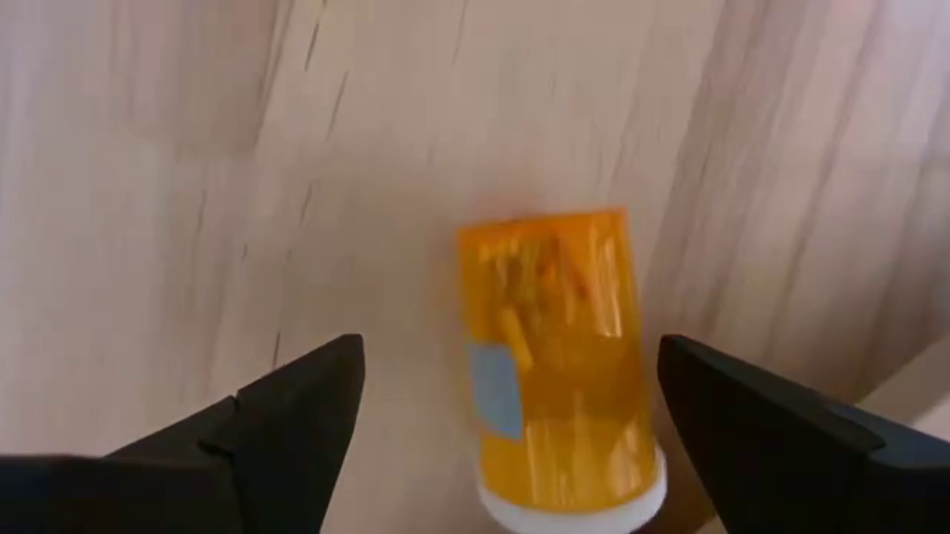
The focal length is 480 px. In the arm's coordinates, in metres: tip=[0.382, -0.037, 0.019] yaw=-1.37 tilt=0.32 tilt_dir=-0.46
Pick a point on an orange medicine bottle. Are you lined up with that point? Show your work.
Orange medicine bottle: pixel (557, 356)
Spot straight below the gripper: (516, 351)
Gap right in the picture ≈ 0.005 m
Gap up in the picture ≈ 0.002 m
Picture right, in the arm's axes = (cos(yaw), sin(yaw)) = (cos(-1.37), sin(-1.37)) = (0.199, -0.980)
Picture up, in the arm's axes = (-sin(yaw), cos(yaw)) = (0.980, 0.199)
Move = gap right × picture right + gap up × picture up = 0.005 × (0.199, -0.980) + 0.002 × (0.980, 0.199) = (0.003, -0.005) m
Target = tip + move = (0.382, -0.037) + (0.003, -0.005) = (0.385, -0.042) m
Length of the move = √(0.003² + (-0.005)²) = 0.006 m
Lined up (within 0.02 m)? 0.006 < 0.02, so yes
